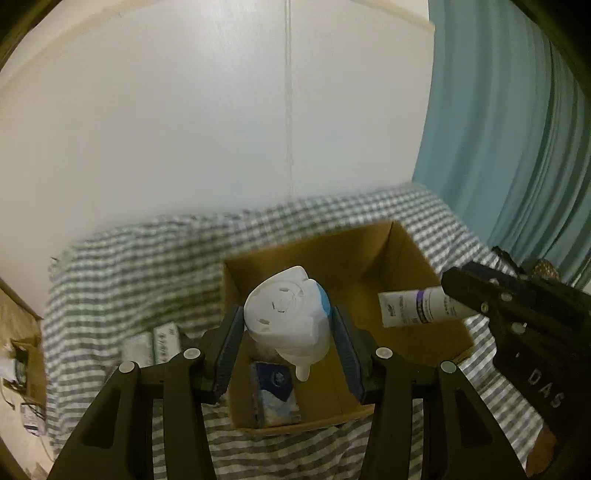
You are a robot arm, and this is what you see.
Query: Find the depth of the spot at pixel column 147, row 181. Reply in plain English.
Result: Relative to the camera, the spot at pixel column 147, row 181 sits at a depth of 12 inches.
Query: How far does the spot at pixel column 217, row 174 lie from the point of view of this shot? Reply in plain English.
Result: The spot at pixel column 217, row 174 has a depth from the camera of 14 inches.
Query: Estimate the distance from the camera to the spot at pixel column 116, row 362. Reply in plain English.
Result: From the viewpoint of this photo, the spot at pixel column 116, row 362 is 9 inches away.
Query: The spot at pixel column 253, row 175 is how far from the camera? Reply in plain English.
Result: The z-distance from the camera to the spot at pixel column 253, row 175 is 15 inches.
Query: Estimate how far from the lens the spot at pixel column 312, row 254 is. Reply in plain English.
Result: The distance from the camera to the spot at pixel column 312, row 254 is 10 inches.
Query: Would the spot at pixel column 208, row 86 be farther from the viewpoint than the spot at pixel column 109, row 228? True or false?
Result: false
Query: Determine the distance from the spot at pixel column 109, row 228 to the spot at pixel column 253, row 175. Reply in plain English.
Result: The direct distance between the spot at pixel column 109, row 228 and the spot at pixel column 253, row 175 works out to 11 inches.
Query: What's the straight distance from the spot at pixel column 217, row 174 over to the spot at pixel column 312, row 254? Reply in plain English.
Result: Going straight from the spot at pixel column 217, row 174 to the spot at pixel column 312, row 254 covers 8 inches.
